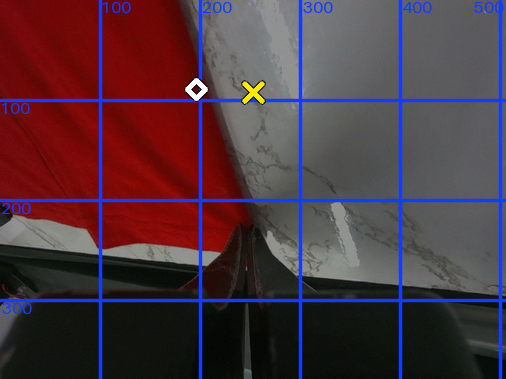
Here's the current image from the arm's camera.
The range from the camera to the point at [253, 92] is 103 mm.
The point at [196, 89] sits 108 mm from the camera.
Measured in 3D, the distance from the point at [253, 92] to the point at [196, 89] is 21 mm.
